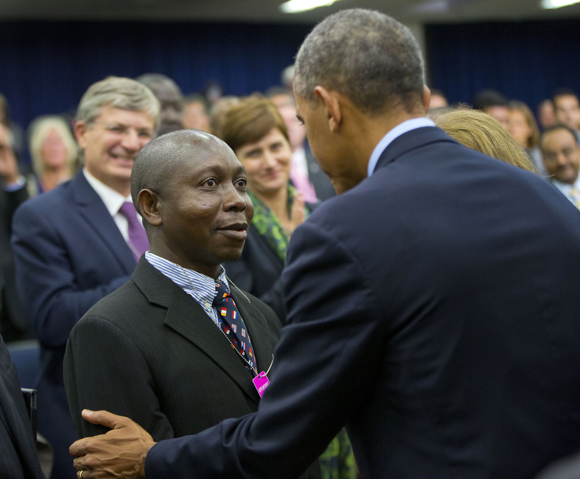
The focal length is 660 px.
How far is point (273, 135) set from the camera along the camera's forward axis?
2.95 meters

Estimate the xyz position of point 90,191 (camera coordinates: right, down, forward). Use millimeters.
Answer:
(-754, -181, 2500)

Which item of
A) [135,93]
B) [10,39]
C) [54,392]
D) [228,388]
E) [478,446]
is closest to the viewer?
[478,446]

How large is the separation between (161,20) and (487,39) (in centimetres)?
595

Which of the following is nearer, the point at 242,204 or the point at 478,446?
the point at 478,446

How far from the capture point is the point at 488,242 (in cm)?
117

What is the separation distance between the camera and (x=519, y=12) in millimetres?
11672

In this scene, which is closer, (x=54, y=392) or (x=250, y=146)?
(x=54, y=392)

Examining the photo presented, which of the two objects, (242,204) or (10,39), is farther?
(10,39)

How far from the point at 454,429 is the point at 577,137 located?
4591mm

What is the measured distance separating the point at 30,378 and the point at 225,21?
936 cm

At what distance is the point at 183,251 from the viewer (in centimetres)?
163

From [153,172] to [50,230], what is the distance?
88 cm

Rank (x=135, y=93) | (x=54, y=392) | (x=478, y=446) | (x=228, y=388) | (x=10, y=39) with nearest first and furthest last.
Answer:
(x=478, y=446) → (x=228, y=388) → (x=54, y=392) → (x=135, y=93) → (x=10, y=39)

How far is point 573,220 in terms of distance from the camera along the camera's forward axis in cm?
129

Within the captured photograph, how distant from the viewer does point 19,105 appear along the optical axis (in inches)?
383

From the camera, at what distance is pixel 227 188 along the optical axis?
1.67 metres

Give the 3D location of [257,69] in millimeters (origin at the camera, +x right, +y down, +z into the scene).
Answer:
(-562, -2913, 11336)

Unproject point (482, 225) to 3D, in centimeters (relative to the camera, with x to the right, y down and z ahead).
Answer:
(34, -3, 119)

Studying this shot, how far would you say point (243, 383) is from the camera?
5.12 feet

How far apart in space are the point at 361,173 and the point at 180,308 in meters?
0.54

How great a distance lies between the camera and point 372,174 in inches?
51.1

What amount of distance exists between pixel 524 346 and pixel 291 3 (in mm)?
9546
